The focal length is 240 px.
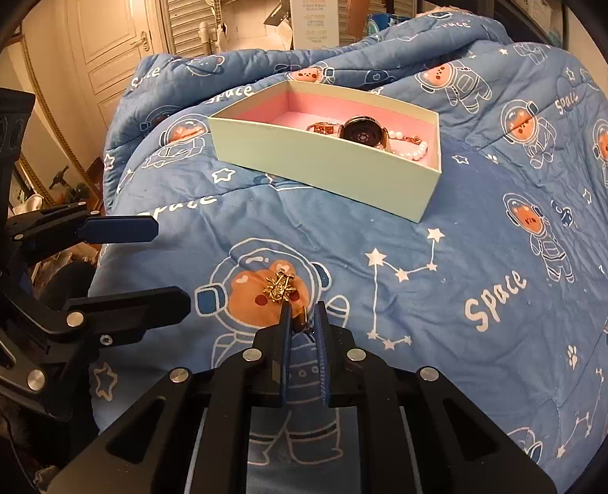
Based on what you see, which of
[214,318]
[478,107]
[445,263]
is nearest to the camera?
[214,318]

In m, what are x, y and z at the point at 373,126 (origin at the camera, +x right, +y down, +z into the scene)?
(0.068, -0.118, 0.207)

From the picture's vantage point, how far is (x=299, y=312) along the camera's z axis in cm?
12.6

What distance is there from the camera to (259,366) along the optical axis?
7.4 cm

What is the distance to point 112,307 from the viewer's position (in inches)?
2.47

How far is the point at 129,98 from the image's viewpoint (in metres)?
0.251

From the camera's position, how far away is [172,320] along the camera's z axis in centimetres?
8.5

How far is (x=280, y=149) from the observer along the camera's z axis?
0.180 m

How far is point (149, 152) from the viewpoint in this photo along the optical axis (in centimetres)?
24.9

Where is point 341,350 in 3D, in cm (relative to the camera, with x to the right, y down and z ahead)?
(1.5, 4.0, 8.6)

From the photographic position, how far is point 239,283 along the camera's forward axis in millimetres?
136

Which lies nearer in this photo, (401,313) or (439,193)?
(401,313)

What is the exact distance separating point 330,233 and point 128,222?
13.8 centimetres

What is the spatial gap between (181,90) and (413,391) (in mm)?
400

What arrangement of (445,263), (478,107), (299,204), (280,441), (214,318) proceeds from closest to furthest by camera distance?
(280,441) → (214,318) → (445,263) → (299,204) → (478,107)

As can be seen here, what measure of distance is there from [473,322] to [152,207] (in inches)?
10.15

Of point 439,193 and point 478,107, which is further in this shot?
point 478,107

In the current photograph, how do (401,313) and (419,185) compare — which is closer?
(401,313)

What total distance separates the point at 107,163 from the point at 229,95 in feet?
0.742

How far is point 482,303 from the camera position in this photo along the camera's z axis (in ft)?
0.395

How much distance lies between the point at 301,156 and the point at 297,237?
0.217 ft

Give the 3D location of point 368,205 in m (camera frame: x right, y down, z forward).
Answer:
(0.050, -0.033, 0.181)

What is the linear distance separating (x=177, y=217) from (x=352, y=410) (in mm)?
177
